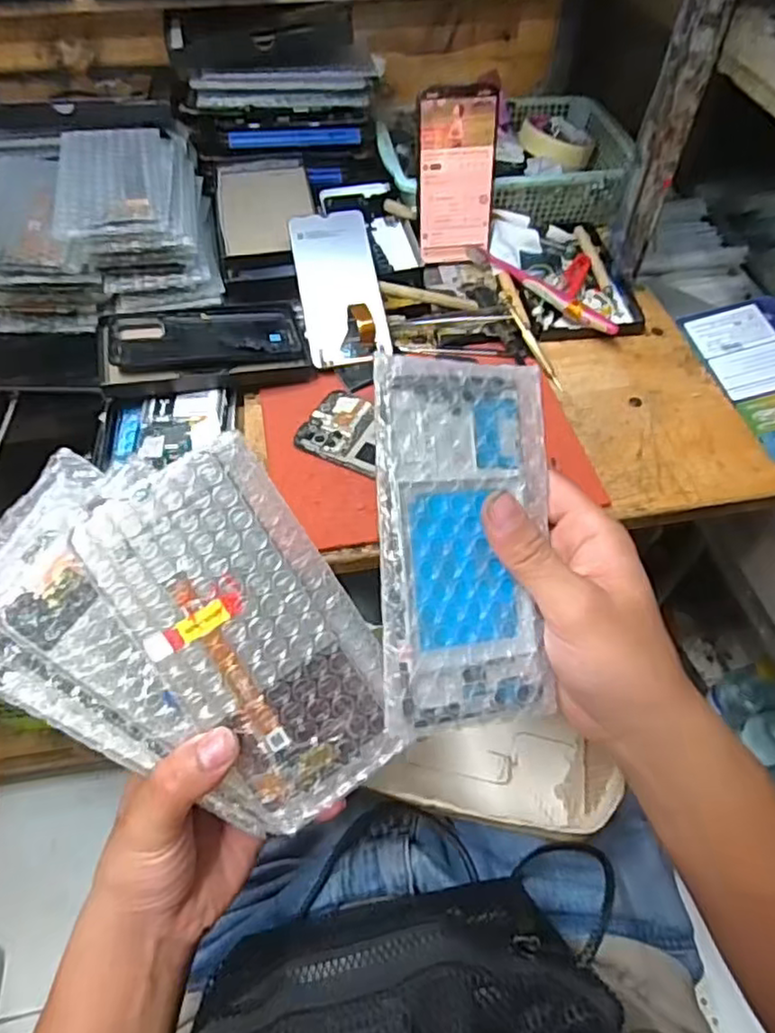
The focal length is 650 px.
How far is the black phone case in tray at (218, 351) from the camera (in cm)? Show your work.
Opposite edges: (98, 356), (307, 345)
Real size ≈ 18.7 cm
Apparent size = sqrt((307 - 98)^2 + (356 - 345)^2) = 209 px
Distance from the camera = focal length * real size / apparent size = 650 * 18.7 / 209 = 58.2 cm
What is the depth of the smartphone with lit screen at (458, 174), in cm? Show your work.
Opposite edges: (458, 86), (458, 262)
Real size ≈ 17.4 cm
Apparent size = 262 - 86 = 176 px
Distance from the camera = focal length * real size / apparent size = 650 * 17.4 / 176 = 64.3 cm
